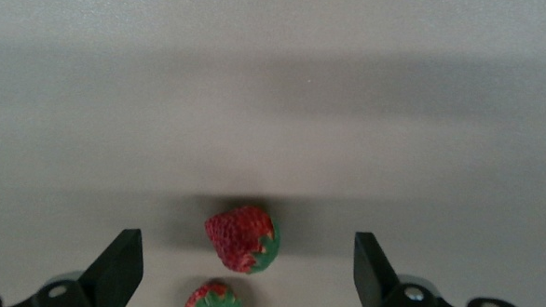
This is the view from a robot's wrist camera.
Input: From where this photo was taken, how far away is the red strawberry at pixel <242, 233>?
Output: 175 millimetres or so.
